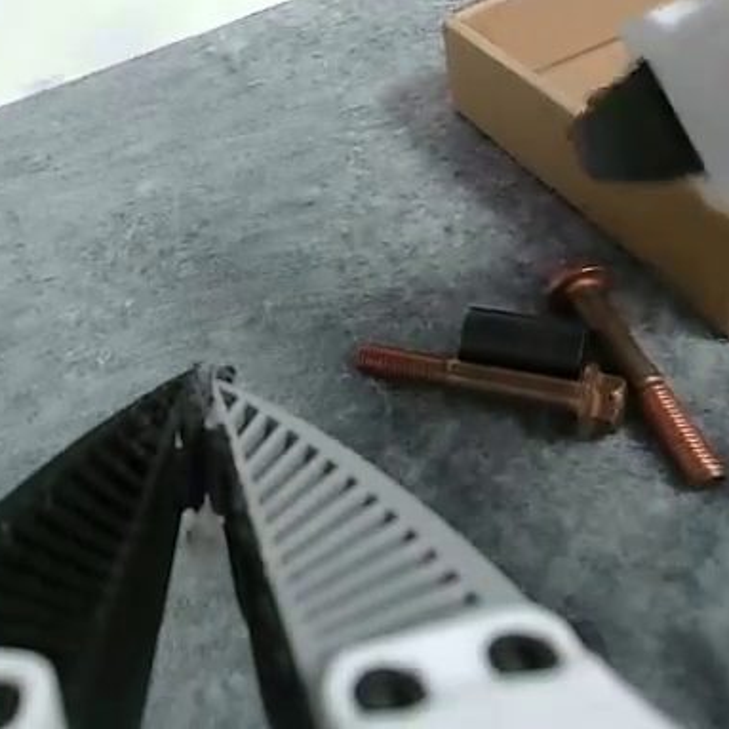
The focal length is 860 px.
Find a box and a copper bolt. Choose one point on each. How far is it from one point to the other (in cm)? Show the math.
Box: pixel (533, 44), depth ~ 34.4 cm
Copper bolt: pixel (579, 286), depth ~ 25.5 cm
Gap across the image ~ 9.7 cm
Depth gap = 34.4 - 25.5 = 8.9 cm
Total distance = sqrt(gap across the image**2 + depth gap**2) = sqrt(9.7**2 + 8.9**2) = 13.2 cm
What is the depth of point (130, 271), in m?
0.323
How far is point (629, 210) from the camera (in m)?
0.264
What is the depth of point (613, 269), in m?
0.271
